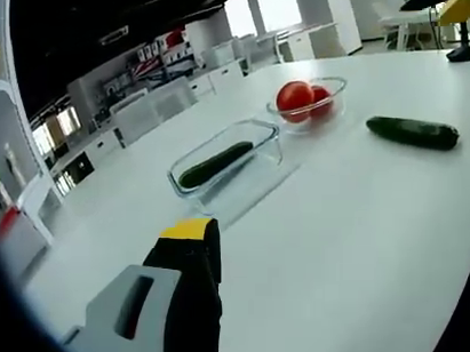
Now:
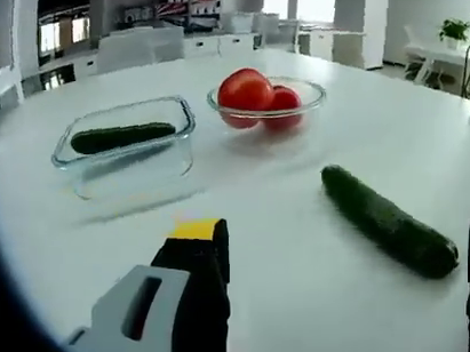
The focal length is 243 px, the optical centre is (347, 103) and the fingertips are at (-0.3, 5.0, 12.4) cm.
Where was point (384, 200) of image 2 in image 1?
[407, 120]
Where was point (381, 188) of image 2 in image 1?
[402, 115]
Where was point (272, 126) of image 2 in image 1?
[316, 114]
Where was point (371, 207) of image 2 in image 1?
[402, 125]
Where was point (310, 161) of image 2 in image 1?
[354, 123]
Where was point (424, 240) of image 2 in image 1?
[436, 129]
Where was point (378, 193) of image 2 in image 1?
[402, 118]
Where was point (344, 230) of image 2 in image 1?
[393, 146]
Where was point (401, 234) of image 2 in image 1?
[424, 132]
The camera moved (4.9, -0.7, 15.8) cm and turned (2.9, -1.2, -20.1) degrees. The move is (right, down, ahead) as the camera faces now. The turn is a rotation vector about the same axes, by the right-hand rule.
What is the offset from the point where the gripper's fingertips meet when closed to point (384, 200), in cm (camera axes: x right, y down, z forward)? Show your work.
Same point in image 1: (407, 120)
Lens distortion: too large to triangulate
Depth by eye ≈ 18.7 cm
Right of the camera ≈ 3.0 cm
Down from the camera ≈ 8.0 cm
From the fingertips = (right, down, depth) − fingertips = (3.0, 8.0, 18.7) − (-0.3, 5.0, 12.4) = (3.3, 3.0, 6.3) cm
Between the fingers? no
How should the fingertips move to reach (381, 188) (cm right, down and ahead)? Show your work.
Same point in image 1: (402, 115)
Lens distortion: too large to triangulate
Depth by eye ≈ 24.9 cm
Right of the camera ≈ 3.6 cm
Down from the camera ≈ 9.1 cm
From the fingertips = (right, down, depth) − fingertips = (3.6, 9.1, 24.9) − (-0.3, 5.0, 12.4) = (3.9, 4.1, 12.5) cm
Between the fingers? no
